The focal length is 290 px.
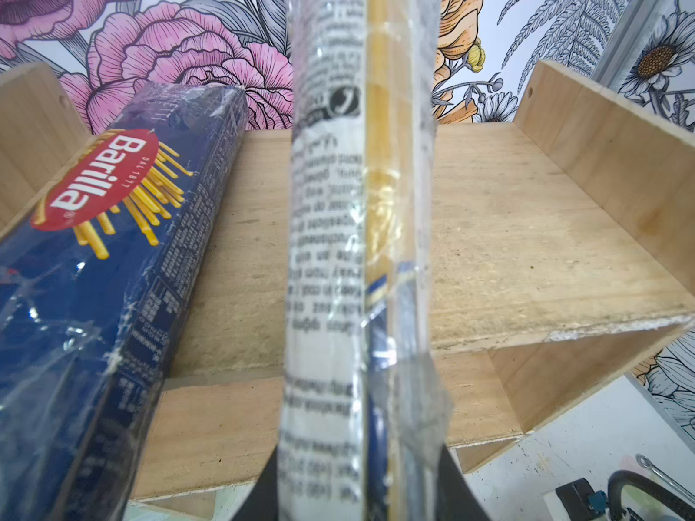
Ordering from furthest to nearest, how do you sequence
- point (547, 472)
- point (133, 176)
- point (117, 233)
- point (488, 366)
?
point (547, 472) > point (488, 366) > point (133, 176) > point (117, 233)

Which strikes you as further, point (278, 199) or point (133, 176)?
point (278, 199)

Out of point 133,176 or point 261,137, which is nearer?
point 133,176

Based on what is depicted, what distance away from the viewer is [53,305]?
3.66 inches

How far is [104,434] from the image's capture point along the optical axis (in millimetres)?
87

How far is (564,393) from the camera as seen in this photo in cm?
24.2

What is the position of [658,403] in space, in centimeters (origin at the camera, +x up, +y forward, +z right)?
(-25.7, 54.6, 60.0)

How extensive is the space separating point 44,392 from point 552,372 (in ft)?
1.037

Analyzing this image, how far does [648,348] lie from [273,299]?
0.736 feet

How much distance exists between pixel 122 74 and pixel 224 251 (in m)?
0.345

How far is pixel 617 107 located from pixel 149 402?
284mm

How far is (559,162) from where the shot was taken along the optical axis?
0.223 meters

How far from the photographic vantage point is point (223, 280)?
0.153 m

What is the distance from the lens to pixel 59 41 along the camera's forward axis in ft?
1.063

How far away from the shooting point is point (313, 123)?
0.067 m

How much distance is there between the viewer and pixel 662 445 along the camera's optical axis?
18.88 inches

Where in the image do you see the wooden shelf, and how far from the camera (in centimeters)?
(517, 252), 16.5 centimeters

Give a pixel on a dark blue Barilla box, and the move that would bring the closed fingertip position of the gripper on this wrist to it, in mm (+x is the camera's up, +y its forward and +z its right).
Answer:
(88, 252), offset (51, 12, -94)

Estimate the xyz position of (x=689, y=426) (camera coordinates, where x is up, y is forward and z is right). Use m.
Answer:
(-0.287, 0.526, 0.635)
